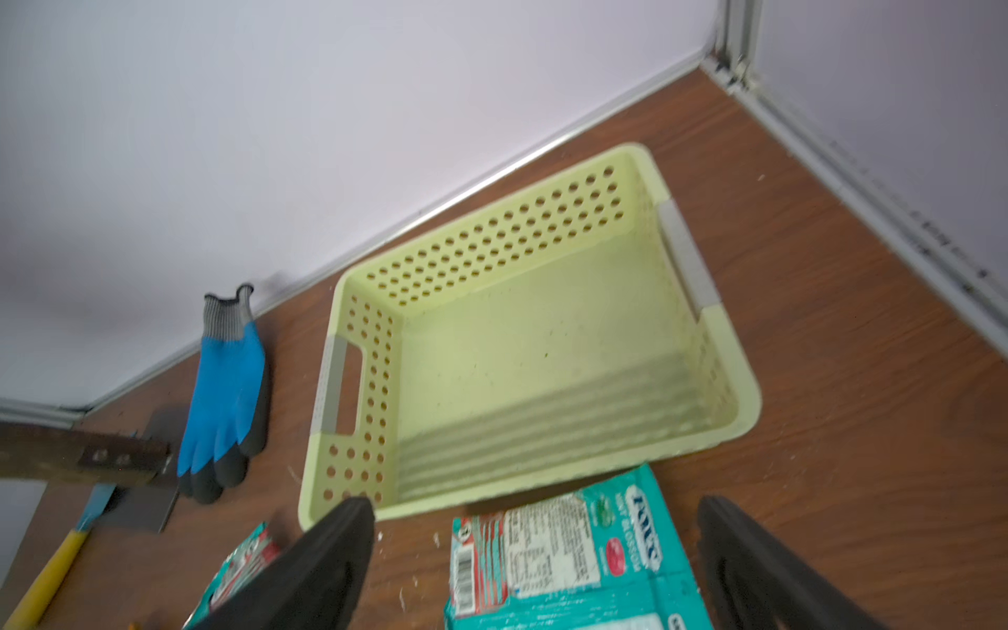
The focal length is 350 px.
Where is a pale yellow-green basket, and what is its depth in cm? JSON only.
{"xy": [546, 337], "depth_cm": 32.8}
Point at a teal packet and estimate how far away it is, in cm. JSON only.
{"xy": [573, 550], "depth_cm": 22.6}
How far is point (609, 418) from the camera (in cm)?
27.5
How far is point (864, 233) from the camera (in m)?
0.27
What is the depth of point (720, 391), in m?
0.21
